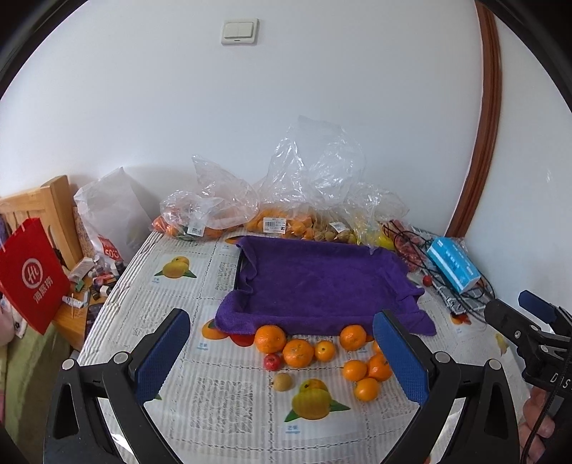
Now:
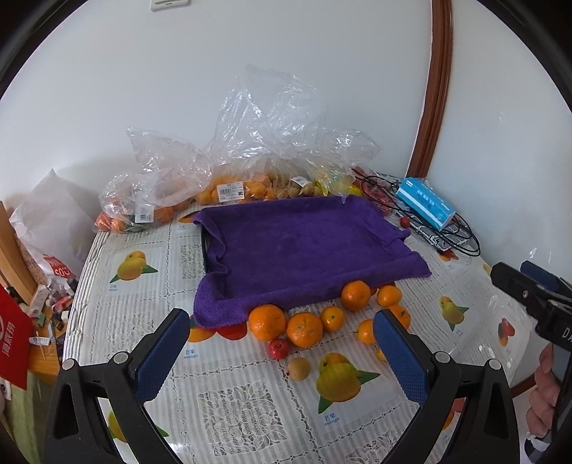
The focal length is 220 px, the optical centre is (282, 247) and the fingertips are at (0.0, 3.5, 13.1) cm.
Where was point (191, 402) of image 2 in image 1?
[189, 381]
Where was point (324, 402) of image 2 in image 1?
[293, 414]
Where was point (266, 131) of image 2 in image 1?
[305, 183]
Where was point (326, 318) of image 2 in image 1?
[318, 349]
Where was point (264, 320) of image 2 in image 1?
[266, 336]
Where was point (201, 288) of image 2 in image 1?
[226, 299]
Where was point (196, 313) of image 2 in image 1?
[217, 317]
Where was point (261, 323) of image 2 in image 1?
[264, 337]
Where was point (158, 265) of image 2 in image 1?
[198, 272]
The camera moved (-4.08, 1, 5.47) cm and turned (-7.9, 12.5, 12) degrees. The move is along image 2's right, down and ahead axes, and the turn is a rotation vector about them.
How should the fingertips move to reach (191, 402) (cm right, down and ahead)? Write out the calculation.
Same point in image 1: (189, 381)
Lens distortion: noticeable, but triangulation still works here
With the camera's turn undone = (189, 381) rotated by (7.9, -12.5, -12) degrees = (166, 375)
Shift in y = 375 - 402 = -27 px
Pixels from centre = 375 - 247 = 128 px
Depth = (focal length * move down - pixels from centre * move ahead) / shift = (220 * 1 - 128 * 5.47) / (-27) = (220 - 700.16) / (-27) = -480.16 / (-27) = 17.8 cm
Right of the camera: about -9.8 cm
Down from the camera: about 16.8 cm
From the fingertips = (right, down, depth) - fingertips = (-9.8, 16.8, 17.8) - (0.0, 3.5, 13.1) = (-9.8, 13.3, 4.7) cm
Is that point where the fingertips would close? no
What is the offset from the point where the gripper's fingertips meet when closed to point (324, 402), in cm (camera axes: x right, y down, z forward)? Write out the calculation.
Same point in image 1: (293, 414)
Lens distortion: noticeable, but triangulation still works here
With the camera's turn undone = (293, 414) rotated by (7.9, -12.5, -12) degrees = (275, 370)
Shift in x = 275 - 324 = -49 px
Pixels from centre = 275 - 282 = -7 px
Depth = (focal length * move right - pixels from centre * move ahead) / shift = (220 * (-4.08) - (-7) * 5.47) / (-49) = (-897.6 - (-38.29)) / (-49) = -859.31 / (-49) = 17.5 cm
Right of the camera: about 4.2 cm
Down from the camera: about 15.3 cm
From the fingertips = (right, down, depth) - fingertips = (4.2, 15.3, 17.5) - (0.0, 3.5, 13.1) = (4.2, 11.8, 4.4) cm
Is that point where the fingertips would close? no
